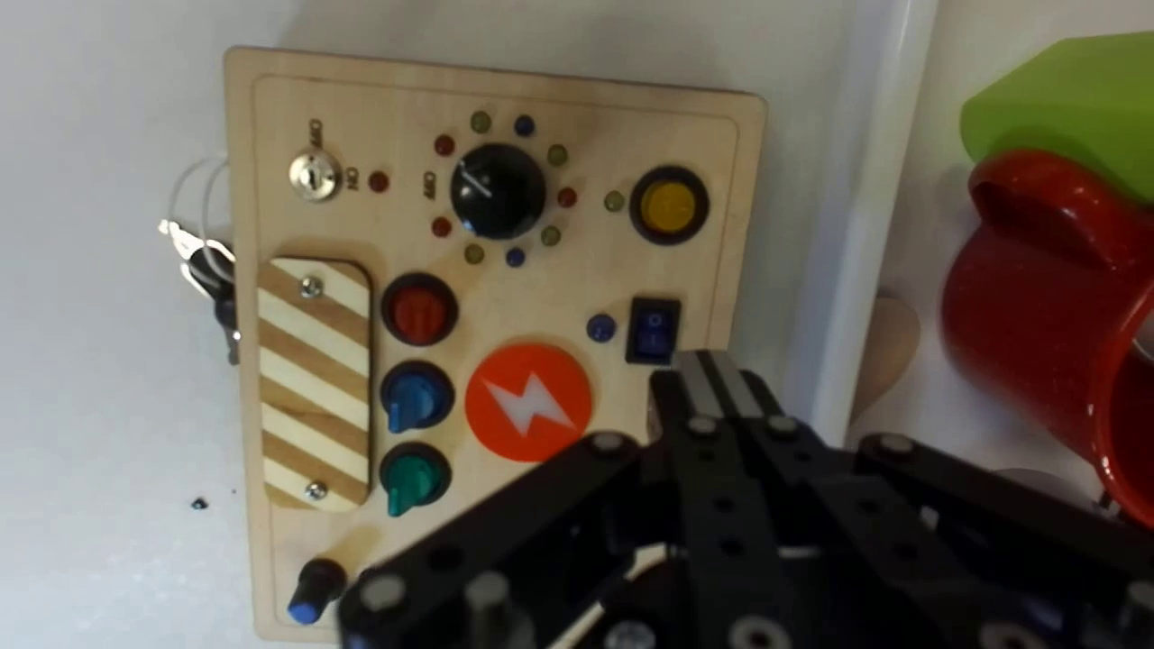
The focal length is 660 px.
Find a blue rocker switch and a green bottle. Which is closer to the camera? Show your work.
Blue rocker switch: at (653, 331), depth ~ 20.1 cm
Green bottle: at (1073, 116), depth ~ 17.0 cm
Compare the depths: 17.0 < 20.1
Answer: green bottle
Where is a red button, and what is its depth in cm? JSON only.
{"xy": [421, 311], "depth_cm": 19.5}
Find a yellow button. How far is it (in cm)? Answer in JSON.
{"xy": [667, 207], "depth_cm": 19.0}
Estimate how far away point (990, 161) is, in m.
0.191
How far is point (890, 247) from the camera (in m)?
0.229
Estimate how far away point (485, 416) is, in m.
0.207
